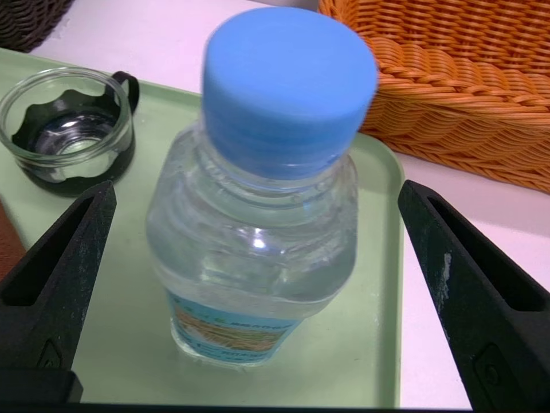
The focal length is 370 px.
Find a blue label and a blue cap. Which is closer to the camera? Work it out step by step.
Blue label: pixel (226, 329), depth ≈ 12.5 cm
Blue cap: pixel (286, 86), depth ≈ 6.2 cm
Compare the depths: 6.2 < 12.5
Answer: blue cap
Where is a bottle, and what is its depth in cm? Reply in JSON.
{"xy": [255, 229], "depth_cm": 8.8}
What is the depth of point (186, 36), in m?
0.350
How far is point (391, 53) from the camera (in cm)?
33.7
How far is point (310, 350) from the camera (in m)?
0.207
